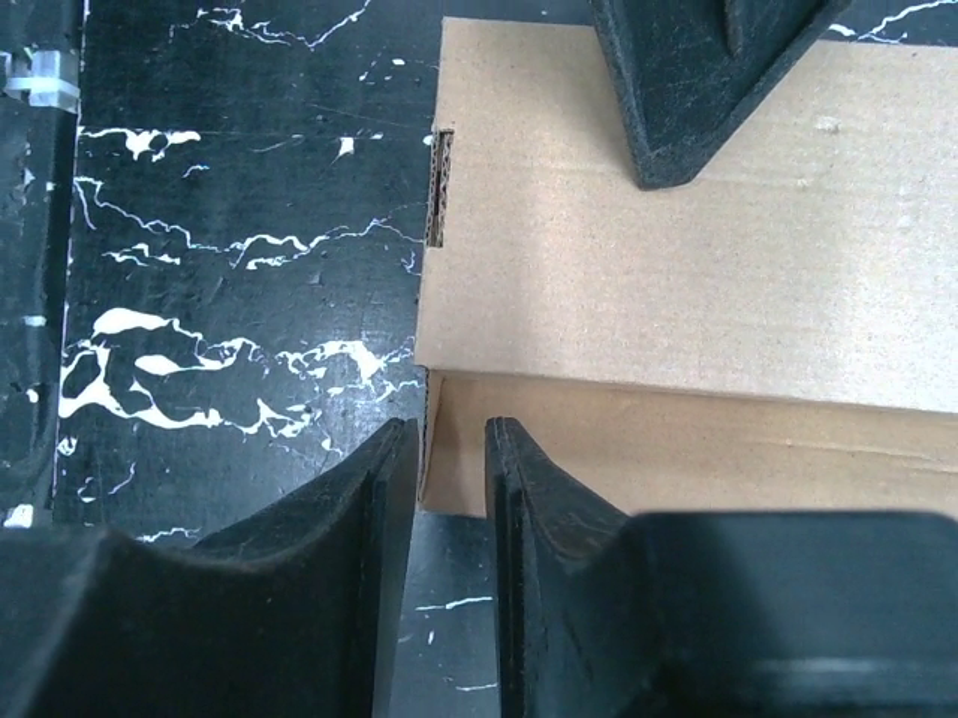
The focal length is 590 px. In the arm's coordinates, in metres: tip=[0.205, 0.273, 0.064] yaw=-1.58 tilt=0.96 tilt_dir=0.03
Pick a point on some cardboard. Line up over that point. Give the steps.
Cardboard: at (786, 283)
Spot straight below the gripper: (458, 426)
Gap right in the picture ≈ 0.083 m
Gap up in the picture ≈ 0.036 m
Picture right, in the arm's axes = (cos(yaw), sin(yaw)) = (cos(-1.58), sin(-1.58)) = (-0.009, -1.000)
Picture up, in the arm's axes = (-sin(yaw), cos(yaw)) = (1.000, -0.009)
Move = gap right × picture right + gap up × picture up = 0.083 × (-0.009, -1.000) + 0.036 × (1.000, -0.009) = (0.035, -0.083) m
Goal = tip + move = (0.205, 0.273) + (0.035, -0.083) = (0.240, 0.190) m
Distance to move = √(0.035² + (-0.083)²) = 0.090 m
Lined up to begin with (within 0.02 m)? 0.090 ≥ 0.02, so no
